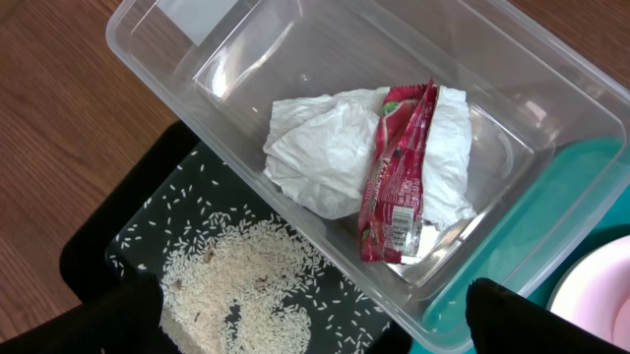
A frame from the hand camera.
Are my fingertips within 8 cm of the red wrapper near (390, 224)?
Answer:
No.
